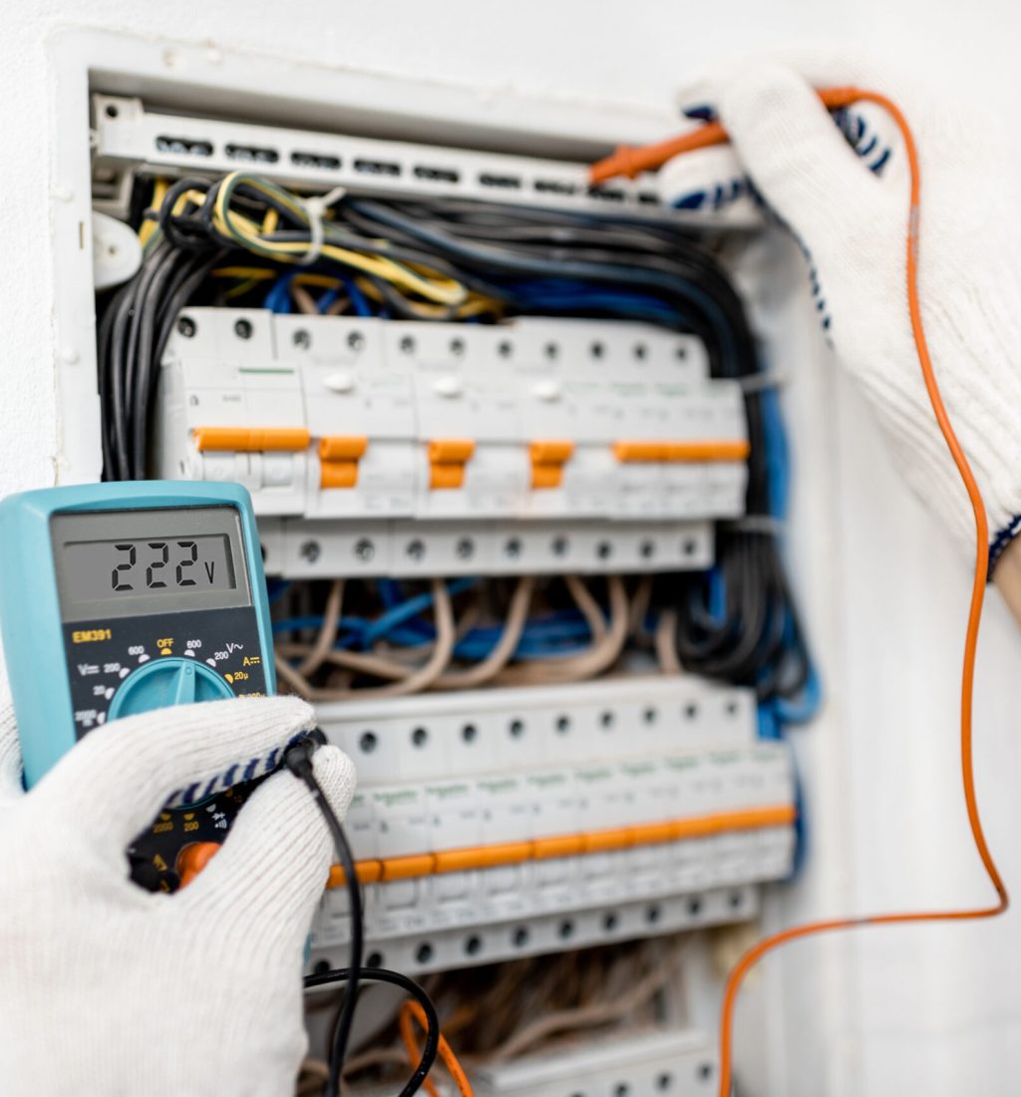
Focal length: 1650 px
How far is the rotary selector dial seen at [167, 687] from me, looking through this camera? Round it.
47 cm
Between the surface at [725, 836] and the rotary selector dial seen at [167, 687], how far is it? Round it.
24 cm
How far off is the surface at [725, 836] from whoever took this picture? Round it.
62 cm
